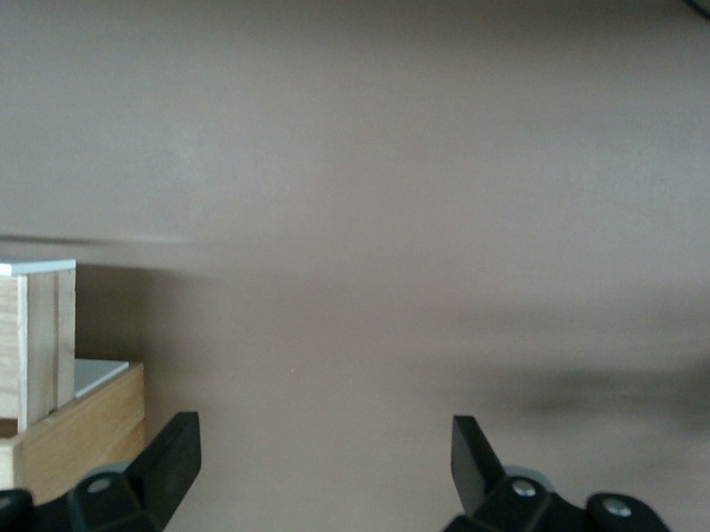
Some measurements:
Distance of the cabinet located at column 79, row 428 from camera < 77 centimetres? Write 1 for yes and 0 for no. 1
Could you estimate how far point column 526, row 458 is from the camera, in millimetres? 554 millimetres from the camera.
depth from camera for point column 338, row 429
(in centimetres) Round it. I'd estimate 55 centimetres.
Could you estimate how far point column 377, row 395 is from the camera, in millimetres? Looks like 548 millimetres.
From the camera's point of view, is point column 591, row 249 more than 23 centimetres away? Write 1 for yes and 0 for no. 1
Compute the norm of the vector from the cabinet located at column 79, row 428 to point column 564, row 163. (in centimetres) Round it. Straight line: 61 centimetres.
